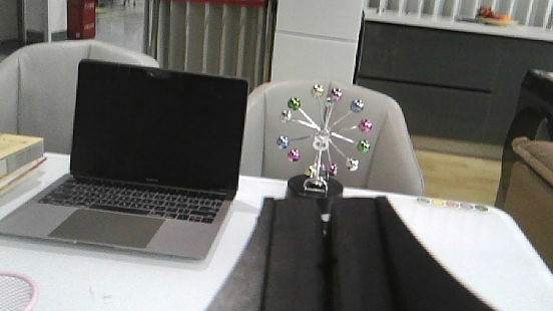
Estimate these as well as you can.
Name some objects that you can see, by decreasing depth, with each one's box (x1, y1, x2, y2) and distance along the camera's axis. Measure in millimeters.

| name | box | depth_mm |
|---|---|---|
| light gray chair | [0, 40, 158, 153] | 1227 |
| light gray chair | [241, 80, 425, 195] | 1048 |
| gray laptop | [0, 60, 247, 259] | 873 |

